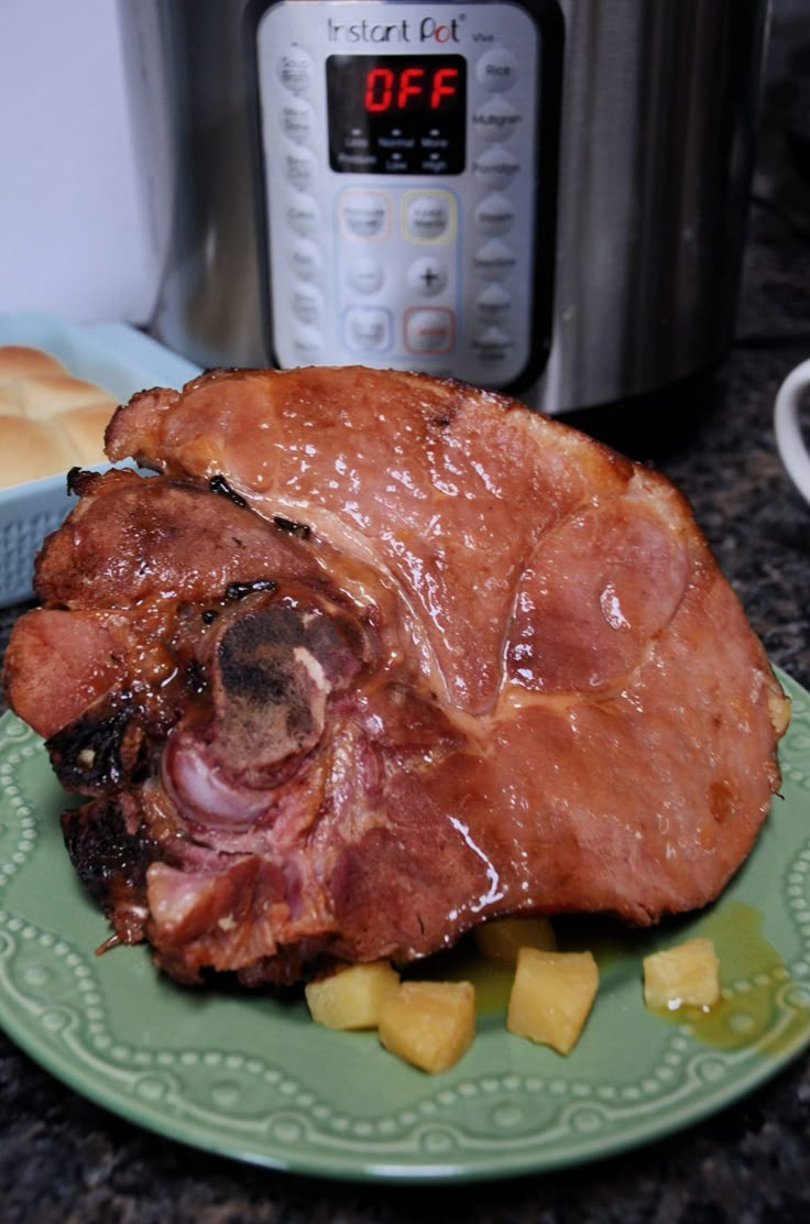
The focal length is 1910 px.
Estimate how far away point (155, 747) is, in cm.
51.2
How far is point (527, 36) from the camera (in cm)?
68.0
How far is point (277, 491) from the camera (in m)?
0.56
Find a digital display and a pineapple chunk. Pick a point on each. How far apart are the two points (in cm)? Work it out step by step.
Digital display: pixel (396, 113), depth ≈ 69.3 cm
Pineapple chunk: pixel (551, 996), depth ≈ 49.6 cm
Offset in the image plane ≈ 28.4 cm
Depth offset = 69.3 - 49.6 = 19.7 cm
Distance = √(offset in the image plane² + depth offset²) = √(28.4² + 19.7²) = 34.6 cm
